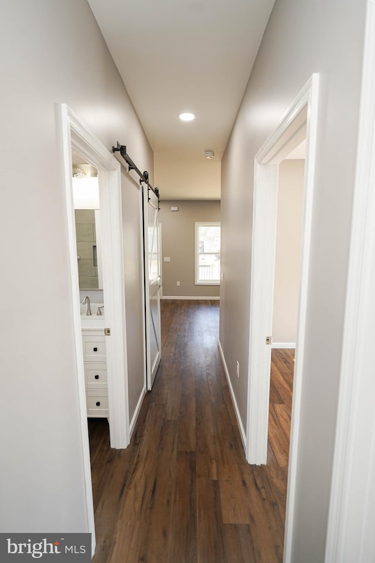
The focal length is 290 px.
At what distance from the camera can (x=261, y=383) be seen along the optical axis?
1903 millimetres

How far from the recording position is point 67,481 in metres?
1.18

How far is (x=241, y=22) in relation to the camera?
1515 millimetres

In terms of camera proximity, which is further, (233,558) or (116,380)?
(116,380)

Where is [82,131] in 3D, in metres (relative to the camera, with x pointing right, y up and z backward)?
(-0.47, 0.67, -1.27)

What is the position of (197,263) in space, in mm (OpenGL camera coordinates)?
(267, 494, -7891)

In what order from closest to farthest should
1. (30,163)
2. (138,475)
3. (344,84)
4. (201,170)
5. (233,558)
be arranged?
(344,84), (30,163), (233,558), (138,475), (201,170)

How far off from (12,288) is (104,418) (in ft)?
7.00

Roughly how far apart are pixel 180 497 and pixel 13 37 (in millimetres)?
2254

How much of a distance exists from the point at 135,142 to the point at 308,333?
2262 millimetres

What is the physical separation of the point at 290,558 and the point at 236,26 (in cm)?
257

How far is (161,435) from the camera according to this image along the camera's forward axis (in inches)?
91.7

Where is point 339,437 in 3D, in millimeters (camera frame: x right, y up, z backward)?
(414, -424, -778)

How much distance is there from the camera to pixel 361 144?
2.22ft

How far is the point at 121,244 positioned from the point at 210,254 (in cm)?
606

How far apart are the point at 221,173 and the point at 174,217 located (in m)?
3.56

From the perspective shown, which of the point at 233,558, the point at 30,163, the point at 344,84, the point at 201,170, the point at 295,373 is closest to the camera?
the point at 344,84

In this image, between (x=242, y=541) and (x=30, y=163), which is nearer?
(x=30, y=163)

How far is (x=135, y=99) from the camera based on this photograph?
233 centimetres

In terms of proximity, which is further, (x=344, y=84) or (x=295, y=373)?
(x=295, y=373)

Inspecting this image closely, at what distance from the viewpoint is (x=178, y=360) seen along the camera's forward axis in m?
3.87

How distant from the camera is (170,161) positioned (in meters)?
4.08

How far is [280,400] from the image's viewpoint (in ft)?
9.38
